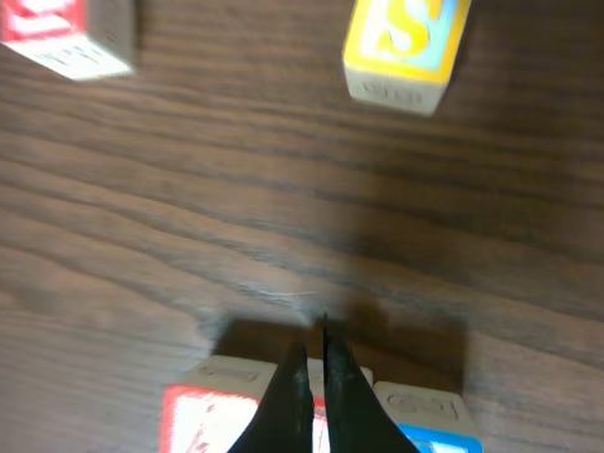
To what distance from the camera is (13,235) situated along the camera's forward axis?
0.168m

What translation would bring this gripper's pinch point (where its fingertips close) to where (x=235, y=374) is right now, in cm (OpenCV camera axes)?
(-2.2, 1.4, 3.9)

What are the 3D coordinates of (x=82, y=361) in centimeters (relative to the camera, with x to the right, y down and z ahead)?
(-8.7, 5.3, 16.1)

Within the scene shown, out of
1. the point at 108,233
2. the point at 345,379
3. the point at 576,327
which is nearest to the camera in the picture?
the point at 345,379

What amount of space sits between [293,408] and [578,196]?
11.8 cm

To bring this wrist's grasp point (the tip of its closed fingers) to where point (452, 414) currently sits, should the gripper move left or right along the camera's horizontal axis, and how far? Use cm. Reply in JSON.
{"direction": "right", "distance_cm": 4.4}

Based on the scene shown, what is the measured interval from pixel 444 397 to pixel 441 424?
2.1 cm

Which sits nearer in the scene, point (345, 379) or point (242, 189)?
point (345, 379)

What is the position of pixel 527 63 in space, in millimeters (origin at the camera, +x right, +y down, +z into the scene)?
(75, -54, 133)

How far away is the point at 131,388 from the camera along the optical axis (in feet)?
0.515

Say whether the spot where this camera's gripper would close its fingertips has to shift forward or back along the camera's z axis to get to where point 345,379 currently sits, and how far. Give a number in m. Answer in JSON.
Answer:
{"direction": "back", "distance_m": 0.023}

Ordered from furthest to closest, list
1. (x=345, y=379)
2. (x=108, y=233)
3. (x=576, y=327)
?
(x=108, y=233), (x=576, y=327), (x=345, y=379)

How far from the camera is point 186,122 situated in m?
0.155

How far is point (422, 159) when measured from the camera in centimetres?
13.9

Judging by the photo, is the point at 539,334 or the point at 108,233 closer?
the point at 539,334

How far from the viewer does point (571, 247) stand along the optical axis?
13.0 cm

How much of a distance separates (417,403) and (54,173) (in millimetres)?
161

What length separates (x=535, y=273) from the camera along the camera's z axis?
5.18 inches

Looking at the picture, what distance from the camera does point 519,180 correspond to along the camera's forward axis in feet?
0.437

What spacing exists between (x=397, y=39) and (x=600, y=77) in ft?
0.238

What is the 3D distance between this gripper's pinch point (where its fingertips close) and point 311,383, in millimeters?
35

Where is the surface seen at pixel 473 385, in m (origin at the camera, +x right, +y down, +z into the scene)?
(0.057, 0.053, 0.134)

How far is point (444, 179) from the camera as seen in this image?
0.451ft

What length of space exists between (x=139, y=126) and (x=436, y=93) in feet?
0.362

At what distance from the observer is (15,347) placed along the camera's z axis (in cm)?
16.7

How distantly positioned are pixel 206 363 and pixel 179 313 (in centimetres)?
2.3
